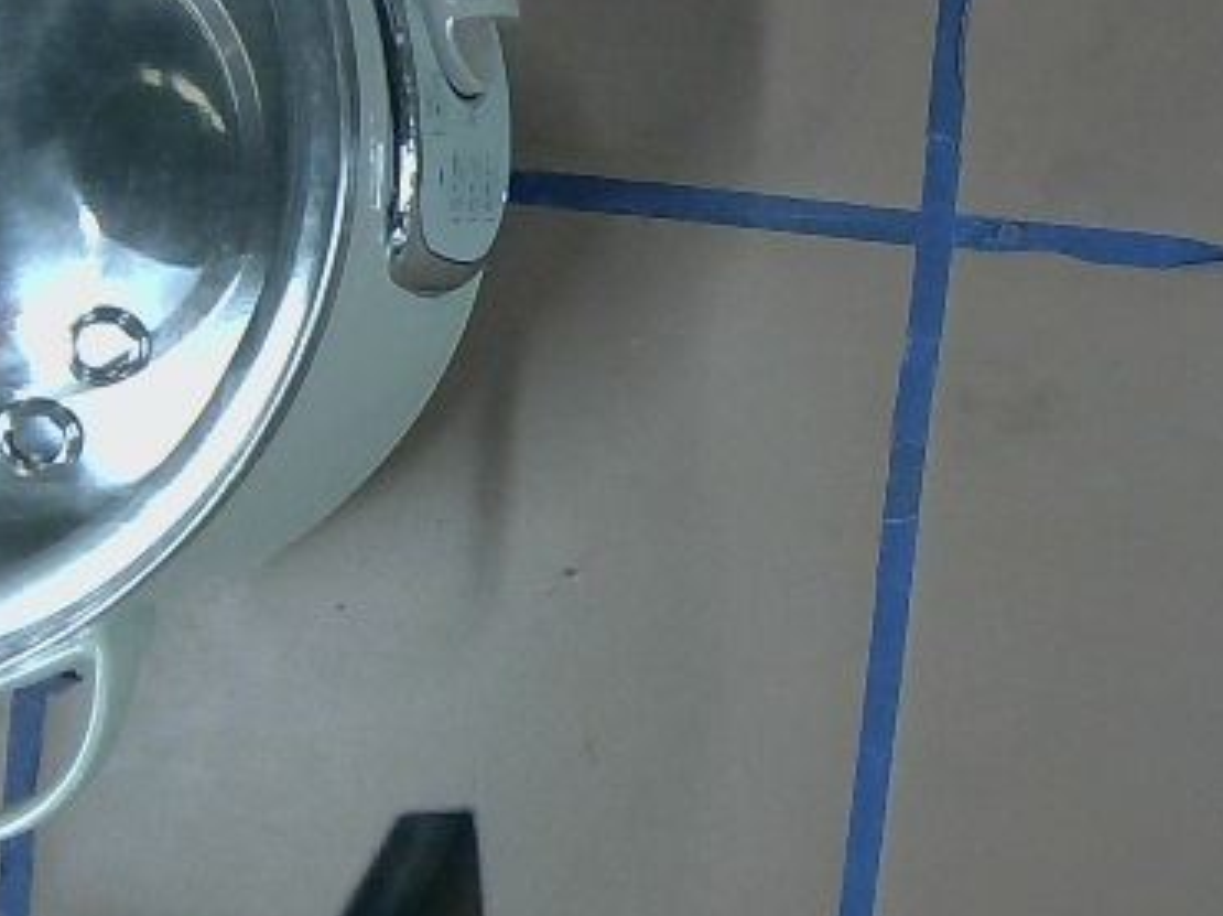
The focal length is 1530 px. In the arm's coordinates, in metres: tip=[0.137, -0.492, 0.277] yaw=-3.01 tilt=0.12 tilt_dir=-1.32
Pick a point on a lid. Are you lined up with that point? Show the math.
Lid: pixel (47, 289)
Going straight down, the gripper lands at: (885, 508)
Error right in the picture ≈ -0.217 m
Error up in the picture ≈ 0.065 m
Picture right, in the arm's axes = (cos(yaw), sin(yaw)) = (cos(-3.01), sin(-3.01)) = (-0.991, -0.131)
Picture up, in the arm's axes = (-sin(yaw), cos(yaw)) = (0.131, -0.991)
Move = error right * picture right + error up * picture up = -0.217 * (-0.991, -0.131) + 0.065 * (0.131, -0.991) = (0.224, -0.036) m
Target = tip + move = (0.137, -0.492) + (0.224, -0.036) = (0.361, -0.528) m
Length of the move = sqrt(0.224^2 + (-0.036)^2) = 0.227 m
Lined up (within 0.02 m)? 0.227 >= 0.02, so no
